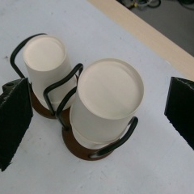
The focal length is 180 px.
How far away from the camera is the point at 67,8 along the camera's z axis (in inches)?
16.92

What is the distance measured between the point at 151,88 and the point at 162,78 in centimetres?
3.4

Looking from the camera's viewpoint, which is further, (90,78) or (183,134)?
(90,78)

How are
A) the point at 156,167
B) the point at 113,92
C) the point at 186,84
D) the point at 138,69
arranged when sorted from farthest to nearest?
the point at 138,69 → the point at 156,167 → the point at 113,92 → the point at 186,84

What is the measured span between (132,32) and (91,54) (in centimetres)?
12.4

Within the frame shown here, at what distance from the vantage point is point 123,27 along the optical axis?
1.429ft

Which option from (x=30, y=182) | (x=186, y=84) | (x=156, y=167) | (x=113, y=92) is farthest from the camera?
(x=156, y=167)

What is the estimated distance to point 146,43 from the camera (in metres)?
0.426

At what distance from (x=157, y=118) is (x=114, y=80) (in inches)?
9.08

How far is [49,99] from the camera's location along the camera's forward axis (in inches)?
10.60

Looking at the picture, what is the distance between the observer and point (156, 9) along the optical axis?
138.2cm

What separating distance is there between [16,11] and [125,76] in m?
0.391

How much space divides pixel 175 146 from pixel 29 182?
269 mm

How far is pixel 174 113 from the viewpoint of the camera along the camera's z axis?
0.345 ft

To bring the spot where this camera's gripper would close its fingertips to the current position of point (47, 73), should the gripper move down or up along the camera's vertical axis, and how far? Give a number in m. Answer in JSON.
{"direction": "up", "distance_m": 0.035}

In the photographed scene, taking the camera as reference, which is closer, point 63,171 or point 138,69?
point 63,171

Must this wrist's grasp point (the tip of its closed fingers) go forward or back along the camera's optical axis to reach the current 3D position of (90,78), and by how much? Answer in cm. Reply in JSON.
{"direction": "forward", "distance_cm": 4.1}

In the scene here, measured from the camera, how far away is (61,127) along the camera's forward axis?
0.327 m

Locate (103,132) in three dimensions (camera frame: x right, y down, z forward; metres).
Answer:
(0.006, 0.035, 0.178)

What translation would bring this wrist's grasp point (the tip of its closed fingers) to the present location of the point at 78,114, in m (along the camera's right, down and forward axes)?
(-0.021, 0.012, 0.069)

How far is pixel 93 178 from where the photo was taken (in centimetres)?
30.2

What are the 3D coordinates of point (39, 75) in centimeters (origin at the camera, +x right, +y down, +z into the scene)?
(-7.2, -2.6, 21.3)

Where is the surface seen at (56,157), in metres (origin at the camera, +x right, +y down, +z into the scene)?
(-0.073, 0.109, 0.308)

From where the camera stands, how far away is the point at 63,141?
1.045 feet

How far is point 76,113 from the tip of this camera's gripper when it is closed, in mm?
80

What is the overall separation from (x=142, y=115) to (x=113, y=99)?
21.8 cm

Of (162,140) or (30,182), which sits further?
(162,140)
